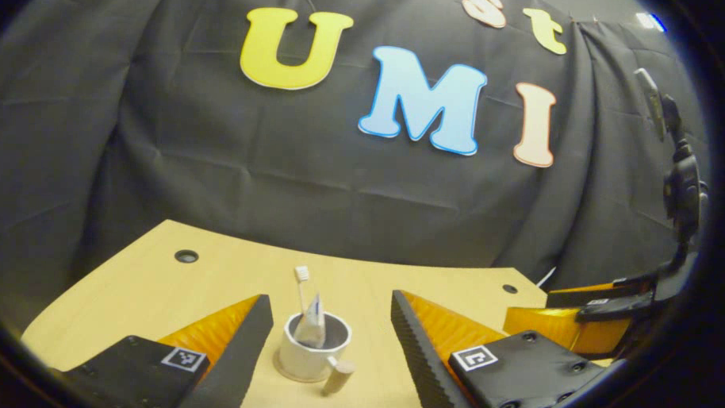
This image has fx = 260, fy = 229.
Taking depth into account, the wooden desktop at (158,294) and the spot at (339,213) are 23.0 in apart.
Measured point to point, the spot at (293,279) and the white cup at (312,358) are 12.8 in apart.
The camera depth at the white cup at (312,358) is 10.3 in.
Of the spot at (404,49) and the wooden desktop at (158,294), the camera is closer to the wooden desktop at (158,294).
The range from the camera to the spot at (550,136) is 30.7 in.
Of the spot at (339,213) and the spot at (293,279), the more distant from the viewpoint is the spot at (339,213).
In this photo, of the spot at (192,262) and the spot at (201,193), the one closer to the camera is the spot at (192,262).
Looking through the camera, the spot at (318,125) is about 28.8 in away.
